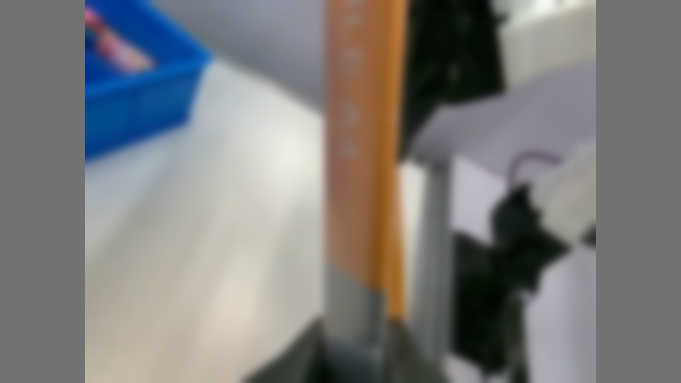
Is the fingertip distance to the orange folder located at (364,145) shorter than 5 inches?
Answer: yep
